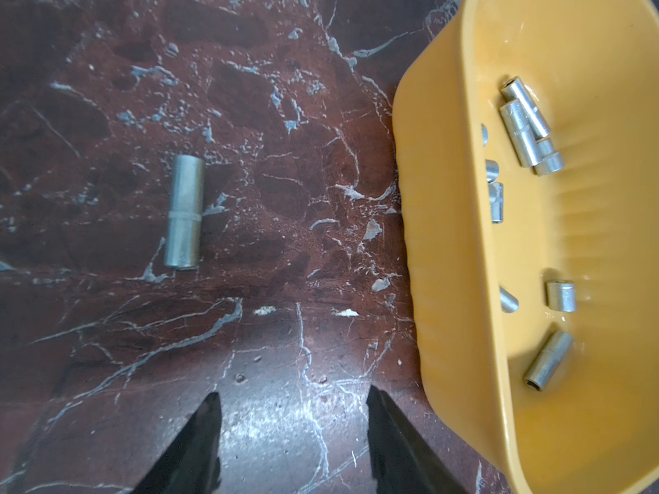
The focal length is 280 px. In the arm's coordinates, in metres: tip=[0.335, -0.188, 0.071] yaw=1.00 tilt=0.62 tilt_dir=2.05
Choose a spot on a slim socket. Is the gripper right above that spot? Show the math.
Slim socket: pixel (515, 91)
Going straight down, the gripper lands at: (261, 353)
Error right in the picture ≈ 0.176 m
Error up in the picture ≈ 0.158 m
Picture right, in the arm's axes = (cos(yaw), sin(yaw)) = (cos(1.00), sin(1.00)) = (0.540, 0.841)
Picture up, in the arm's axes = (-sin(yaw), cos(yaw)) = (-0.841, 0.540)
Move = error right * picture right + error up * picture up = 0.176 * (0.540, 0.841) + 0.158 * (-0.841, 0.540) = (-0.038, 0.233) m
Target = tip + move = (0.335, -0.188) + (-0.038, 0.233) = (0.297, 0.045) m
Length of the move = sqrt((-0.038)^2 + 0.233^2) = 0.236 m
Lined up (within 0.02 m)? 0.236 >= 0.02, so no
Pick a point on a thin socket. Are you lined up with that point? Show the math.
Thin socket: pixel (556, 347)
Going straight down, the gripper lands at: (261, 353)
Error right in the picture ≈ 0.216 m
Error up in the picture ≈ -0.013 m (measured in the arm's xy plane; from this camera angle, the point appears above the landing spot)
Picture right, in the arm's axes = (cos(yaw), sin(yaw)) = (cos(1.00), sin(1.00)) = (0.540, 0.841)
Picture up, in the arm's axes = (-sin(yaw), cos(yaw)) = (-0.841, 0.540)
Move = error right * picture right + error up * picture up = 0.216 * (0.540, 0.841) + (-0.013) * (-0.841, 0.540) = (0.128, 0.175) m
Target = tip + move = (0.335, -0.188) + (0.128, 0.175) = (0.463, -0.013) m
Length of the move = sqrt(0.128^2 + 0.175^2) = 0.217 m
Lined up (within 0.02 m)? 0.217 >= 0.02, so no
